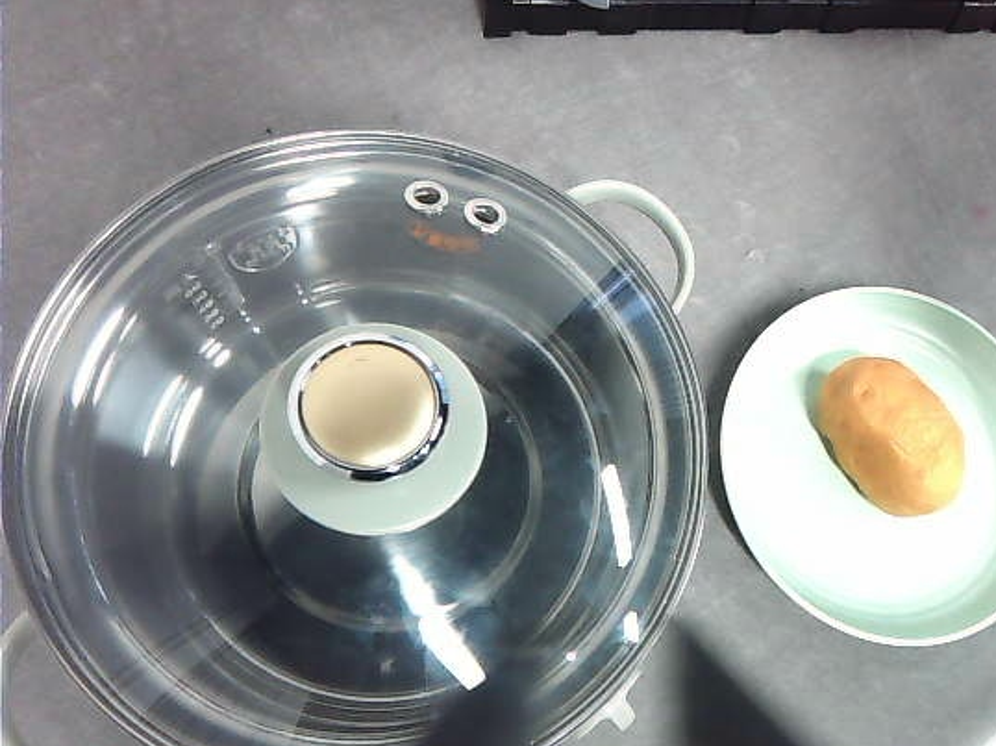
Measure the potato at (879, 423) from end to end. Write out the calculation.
Real span ≈ 9.2 cm
Edge pixels: (830, 374), (953, 497)
Apparent span = √((953 − 830)² + (497 − 374)²) = 174 px
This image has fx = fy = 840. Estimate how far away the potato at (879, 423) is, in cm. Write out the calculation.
Depth = focal length × real span ÷ apparent span = 840 × 9.2 ÷ 174 = 44.4 cm
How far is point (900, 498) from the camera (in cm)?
45.4
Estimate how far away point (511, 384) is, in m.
0.424
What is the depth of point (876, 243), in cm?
53.4
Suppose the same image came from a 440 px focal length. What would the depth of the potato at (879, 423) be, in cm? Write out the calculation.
Depth = focal length × real span ÷ apparent span = 440 × 9.2 ÷ 174 = 23.3 cm
